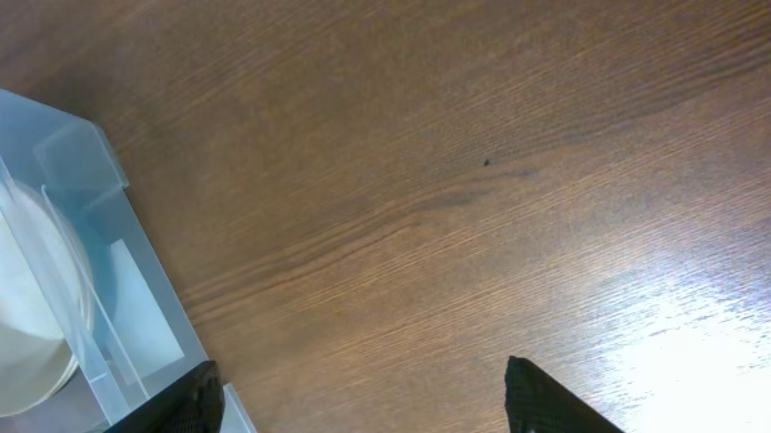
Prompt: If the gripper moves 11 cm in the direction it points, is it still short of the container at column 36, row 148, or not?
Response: Yep

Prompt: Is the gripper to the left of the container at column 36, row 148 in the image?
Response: Nope

